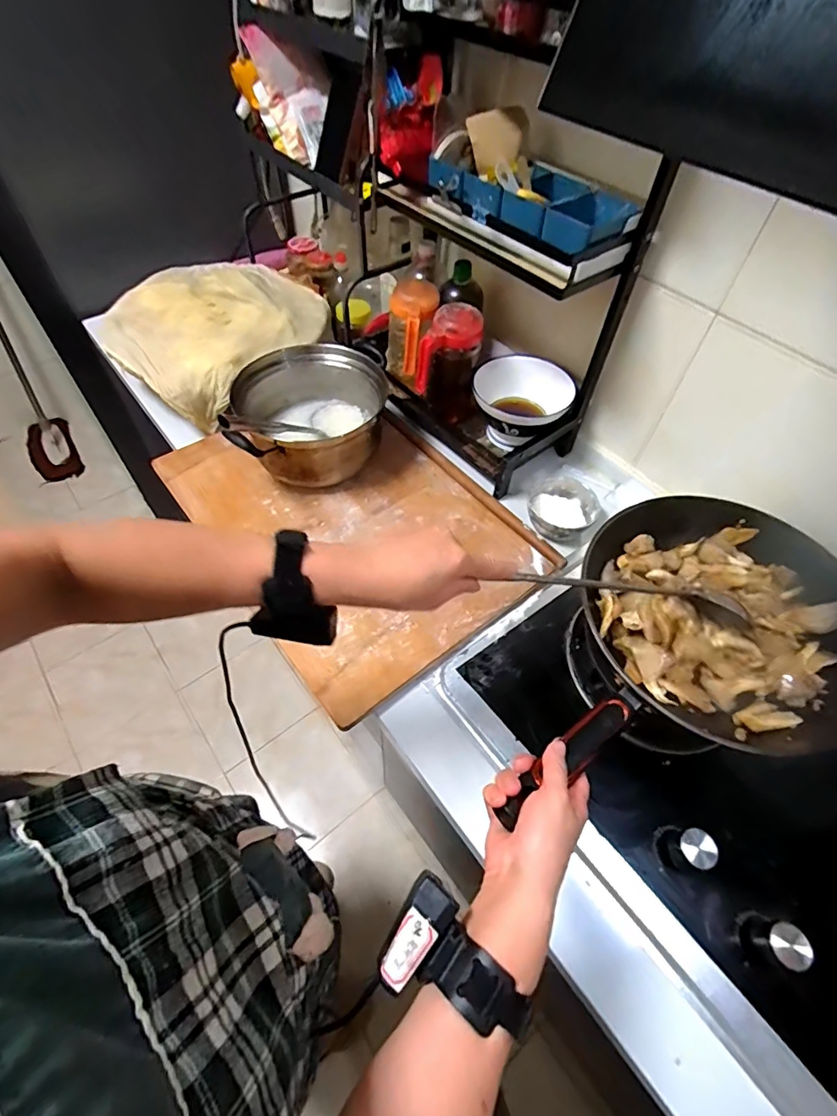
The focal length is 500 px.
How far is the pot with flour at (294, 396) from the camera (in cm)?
82.1
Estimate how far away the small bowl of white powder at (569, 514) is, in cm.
82.6
